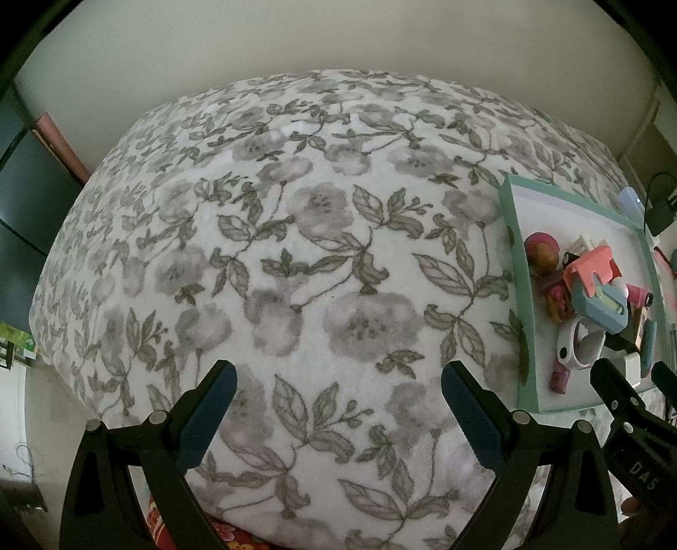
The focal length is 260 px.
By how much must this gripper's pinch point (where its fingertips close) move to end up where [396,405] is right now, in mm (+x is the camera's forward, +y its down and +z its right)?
(44, 50, 43)

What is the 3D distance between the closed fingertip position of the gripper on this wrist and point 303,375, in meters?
0.07

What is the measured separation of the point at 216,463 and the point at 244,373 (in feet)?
0.28

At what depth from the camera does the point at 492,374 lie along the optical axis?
17.3cm

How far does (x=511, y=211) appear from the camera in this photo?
199 millimetres

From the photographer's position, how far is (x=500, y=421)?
6.3 cm

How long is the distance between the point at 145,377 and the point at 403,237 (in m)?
0.29

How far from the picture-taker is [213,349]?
0.20 metres

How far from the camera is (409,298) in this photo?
0.668 feet

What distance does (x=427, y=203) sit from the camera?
23.5cm

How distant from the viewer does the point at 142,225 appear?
0.901ft

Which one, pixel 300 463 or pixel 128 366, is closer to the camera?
pixel 300 463

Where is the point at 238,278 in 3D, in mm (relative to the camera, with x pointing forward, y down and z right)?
(226, -11, -91)

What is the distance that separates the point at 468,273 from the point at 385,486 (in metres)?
0.19

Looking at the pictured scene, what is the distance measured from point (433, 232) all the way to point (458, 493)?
22.8cm

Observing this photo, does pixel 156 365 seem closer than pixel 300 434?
No

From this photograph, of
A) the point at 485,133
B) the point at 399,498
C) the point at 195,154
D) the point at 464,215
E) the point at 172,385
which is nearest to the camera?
the point at 399,498

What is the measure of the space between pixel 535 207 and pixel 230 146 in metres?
0.40

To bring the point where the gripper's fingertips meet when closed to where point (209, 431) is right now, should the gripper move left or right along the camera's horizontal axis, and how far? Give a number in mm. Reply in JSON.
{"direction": "left", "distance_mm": 47}

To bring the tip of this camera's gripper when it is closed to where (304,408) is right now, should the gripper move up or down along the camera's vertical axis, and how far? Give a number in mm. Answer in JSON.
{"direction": "down", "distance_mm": 53}

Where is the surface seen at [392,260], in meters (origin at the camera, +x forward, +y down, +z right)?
(0.217, -0.025, 0.047)

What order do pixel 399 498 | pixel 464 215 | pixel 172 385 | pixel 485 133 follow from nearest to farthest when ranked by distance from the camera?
pixel 399 498
pixel 172 385
pixel 464 215
pixel 485 133

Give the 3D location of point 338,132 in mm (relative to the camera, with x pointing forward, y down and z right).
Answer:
(289, -203, 1)

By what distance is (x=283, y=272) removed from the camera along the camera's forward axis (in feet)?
0.73

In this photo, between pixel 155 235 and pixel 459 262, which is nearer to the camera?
pixel 459 262

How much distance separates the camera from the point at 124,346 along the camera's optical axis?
0.21 meters

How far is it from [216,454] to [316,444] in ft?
0.29
